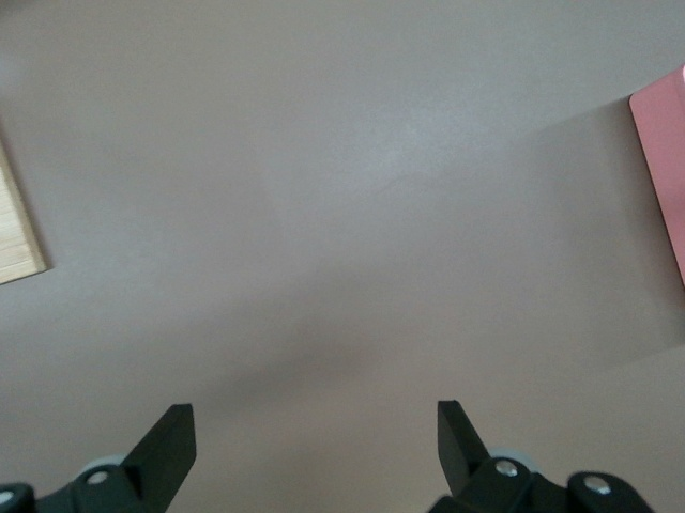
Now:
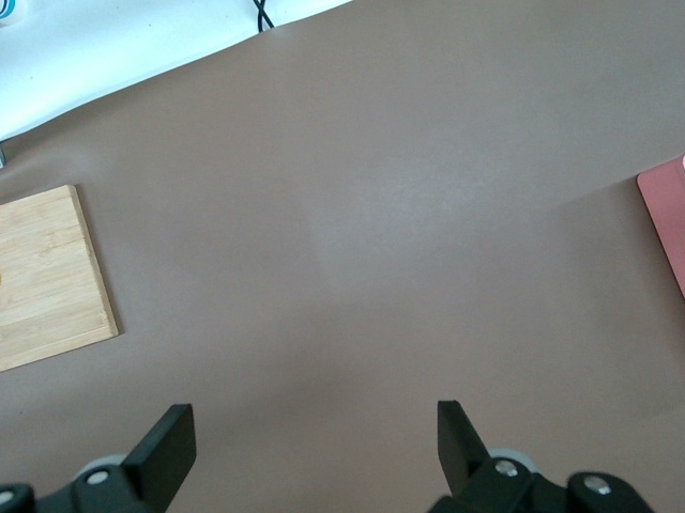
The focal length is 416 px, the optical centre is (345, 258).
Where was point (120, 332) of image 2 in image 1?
[48, 268]
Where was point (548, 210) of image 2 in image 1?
[526, 134]
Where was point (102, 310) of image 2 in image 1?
[24, 242]
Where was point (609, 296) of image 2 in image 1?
[588, 233]
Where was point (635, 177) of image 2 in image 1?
[627, 98]
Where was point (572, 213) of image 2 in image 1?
[552, 138]
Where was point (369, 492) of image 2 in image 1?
[320, 437]
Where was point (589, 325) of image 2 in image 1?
[563, 265]
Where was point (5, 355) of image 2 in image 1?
out of view
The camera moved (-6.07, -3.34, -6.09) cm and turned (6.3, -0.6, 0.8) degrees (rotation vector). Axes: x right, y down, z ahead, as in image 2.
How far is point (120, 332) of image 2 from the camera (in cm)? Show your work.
Match in image 1: (48, 268)
Lens distortion: small
With the camera's turn undone = (48, 268) rotated by (-6.3, 0.6, -0.8) degrees = (52, 318)
Shift in x = 52 - 120 = -68 px
Pixels from centre = 52 - 345 = -293 px
Depth = (focal length * move right - pixels from centre * move ahead) / shift = (416 * (-6.07) - (-293) * (-6.09)) / (-68) = (-2525.12 - 1784.37) / (-68) = -4309.49 / (-68) = 63.4 cm
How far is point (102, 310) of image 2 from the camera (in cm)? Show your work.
Match in image 1: (24, 242)
Lens distortion: small
With the camera's turn undone = (24, 242) rotated by (-6.3, 0.6, -0.8) degrees = (30, 292)
Shift in x = 30 - 102 = -72 px
Pixels from centre = 30 - 345 = -315 px
Depth = (focal length * move right - pixels from centre * move ahead) / shift = (416 * (-6.07) - (-315) * (-6.09)) / (-72) = (-2525.12 - 1918.35) / (-72) = -4443.47 / (-72) = 61.7 cm
